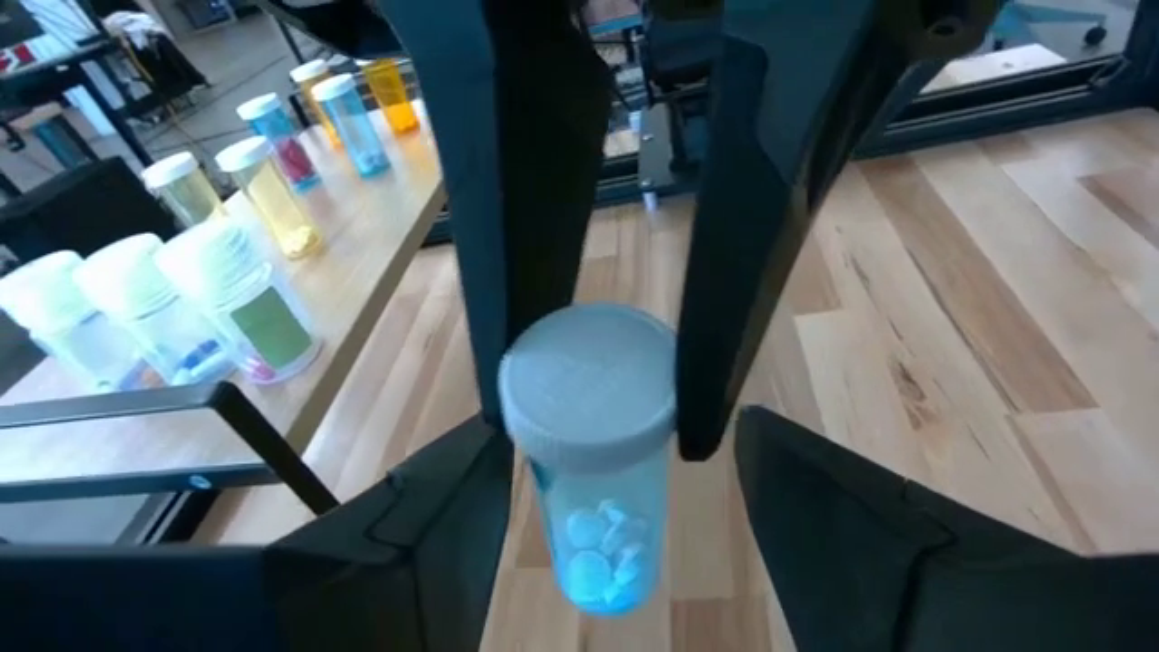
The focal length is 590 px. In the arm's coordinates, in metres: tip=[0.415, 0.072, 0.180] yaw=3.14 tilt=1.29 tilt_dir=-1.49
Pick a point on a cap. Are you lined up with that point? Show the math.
Cap: pixel (589, 363)
Spot straight below the gripper: (637, 433)
Offset right in the image ≈ -0.002 m
Offset up in the image ≈ -0.009 m (measured parallel to the ground, though from here the point appears above the landing spot)
Image right, in the arm's axes = (cos(yaw), sin(yaw)) = (cos(3.14), sin(3.14)) = (-1.000, 0.002)
Image up, in the arm's axes = (-sin(yaw), cos(yaw)) = (-0.002, -1.000)
Move = offset right × image right + offset up × image up = -0.002 × (-1.000, 0.002) + (-0.009) × (-0.002, -1.000) = (0.002, 0.009) m
Goal = tip + move = (0.415, 0.072) + (0.002, 0.009) = (0.417, 0.081) m
Length of the move = √(0.002² + 0.009²) = 0.009 m
Lined up (within 0.02 m)? 0.009 < 0.02, so yes
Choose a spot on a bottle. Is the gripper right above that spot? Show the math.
Bottle: pixel (335, 93)
Spot straight below the gripper: (637, 433)
Offset right in the image ≈ -0.164 m
Offset up in the image ≈ 0.305 m
Image right, in the arm's axes = (cos(yaw), sin(yaw)) = (cos(3.14), sin(3.14)) = (-1.000, 0.002)
Image up, in the arm's axes = (-sin(yaw), cos(yaw)) = (-0.002, -1.000)
Move = offset right × image right + offset up × image up = -0.164 × (-1.000, 0.002) + 0.305 × (-0.002, -1.000) = (0.163, -0.305) m
Goal = tip + move = (0.415, 0.072) + (0.163, -0.305) = (0.578, -0.233) m
Length of the move = √(0.163² + (-0.305)²) = 0.346 m
Lined up (within 0.02 m)? 0.346 ≥ 0.02, so no
